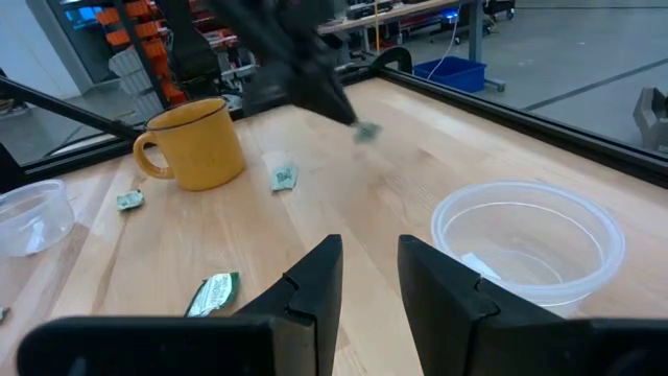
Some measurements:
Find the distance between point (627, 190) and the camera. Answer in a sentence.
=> From the viewpoint of this photo, point (627, 190) is 11.6 inches away.
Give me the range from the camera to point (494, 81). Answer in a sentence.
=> The camera sees point (494, 81) at a depth of 99.8 inches.
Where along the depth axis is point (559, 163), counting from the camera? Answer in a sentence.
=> Relative to the camera, point (559, 163) sits at a depth of 13.7 inches.
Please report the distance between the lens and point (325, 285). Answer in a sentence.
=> Point (325, 285) sits 2.8 inches from the camera.
